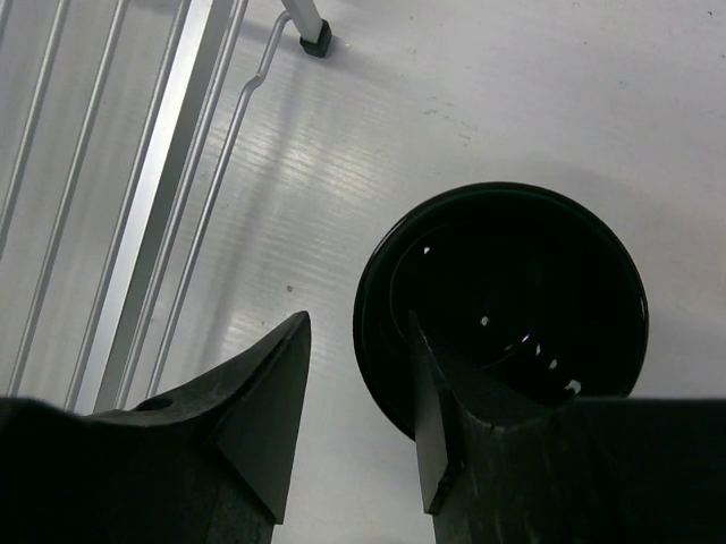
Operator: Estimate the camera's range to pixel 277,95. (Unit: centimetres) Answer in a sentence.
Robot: Pixel 277,95 sits 21.9 cm from the camera.
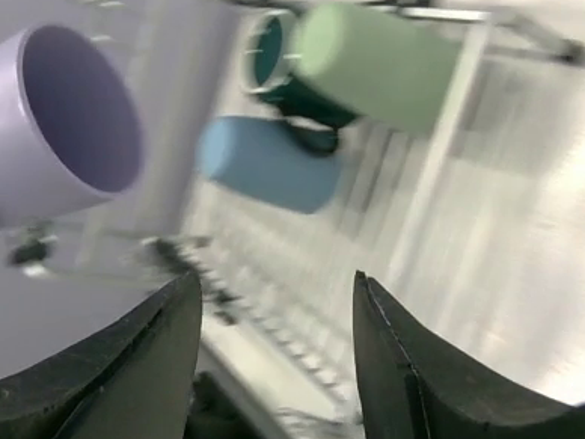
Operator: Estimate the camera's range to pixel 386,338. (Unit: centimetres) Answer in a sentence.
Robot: Pixel 386,338 sits 10.0 cm from the camera.
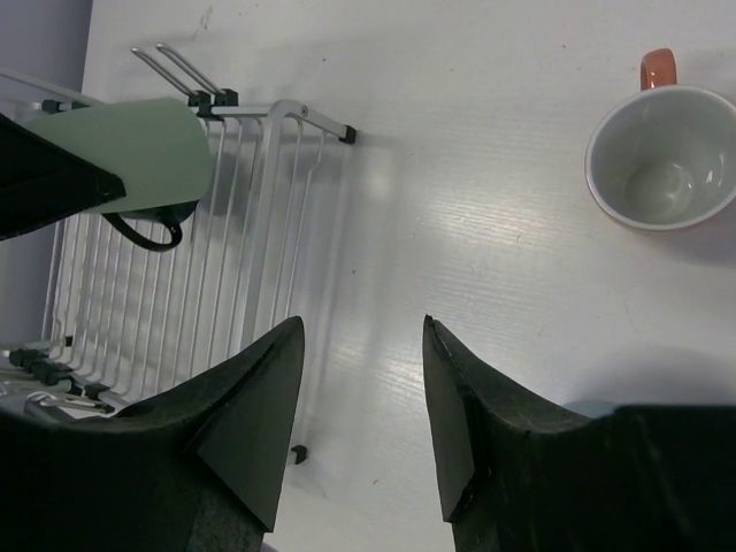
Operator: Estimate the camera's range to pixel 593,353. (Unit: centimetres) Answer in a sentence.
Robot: Pixel 593,353 sits 30.1 cm from the camera.
